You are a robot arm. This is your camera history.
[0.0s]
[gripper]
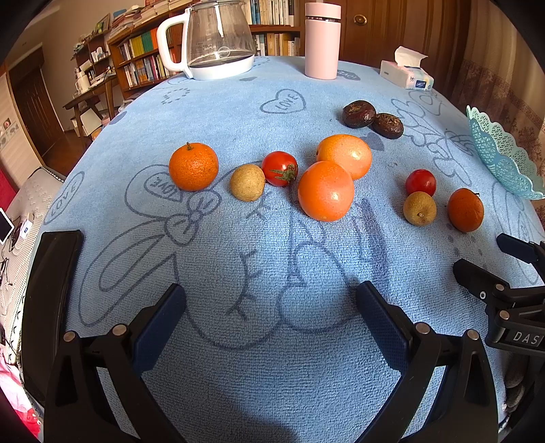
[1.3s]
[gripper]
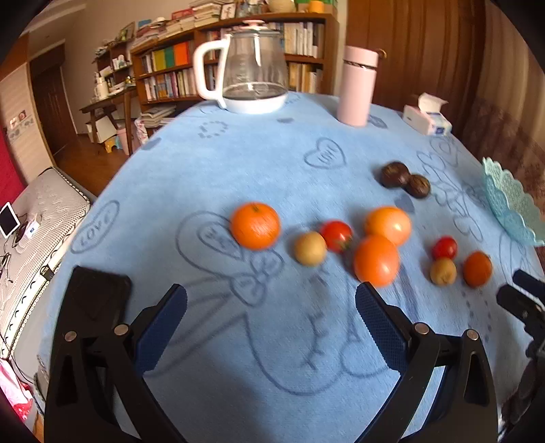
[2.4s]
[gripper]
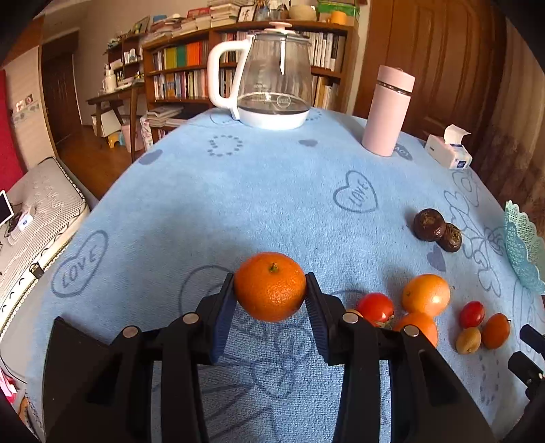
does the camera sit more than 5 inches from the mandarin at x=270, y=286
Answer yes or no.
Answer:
no
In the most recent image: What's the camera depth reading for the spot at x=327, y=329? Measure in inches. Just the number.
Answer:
2.8
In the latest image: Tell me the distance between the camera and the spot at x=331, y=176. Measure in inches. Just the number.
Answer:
9.9
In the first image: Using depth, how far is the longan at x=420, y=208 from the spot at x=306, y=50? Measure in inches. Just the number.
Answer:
14.1
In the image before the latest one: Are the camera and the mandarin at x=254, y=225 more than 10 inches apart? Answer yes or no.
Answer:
no
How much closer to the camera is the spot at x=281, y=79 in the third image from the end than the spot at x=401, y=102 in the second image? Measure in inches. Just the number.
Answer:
23.0
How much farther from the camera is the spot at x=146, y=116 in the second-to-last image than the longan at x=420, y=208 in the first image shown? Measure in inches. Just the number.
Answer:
52.3
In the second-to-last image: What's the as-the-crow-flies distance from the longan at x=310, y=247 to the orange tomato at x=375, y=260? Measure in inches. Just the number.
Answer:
2.0
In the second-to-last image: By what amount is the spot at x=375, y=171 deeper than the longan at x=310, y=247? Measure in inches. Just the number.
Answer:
4.0
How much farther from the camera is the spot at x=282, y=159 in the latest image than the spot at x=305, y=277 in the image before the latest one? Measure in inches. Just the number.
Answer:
4.4
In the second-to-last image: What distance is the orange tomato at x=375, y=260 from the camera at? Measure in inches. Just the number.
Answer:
5.3
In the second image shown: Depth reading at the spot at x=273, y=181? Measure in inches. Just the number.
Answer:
9.0
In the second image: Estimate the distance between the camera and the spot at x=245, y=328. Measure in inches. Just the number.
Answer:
5.0
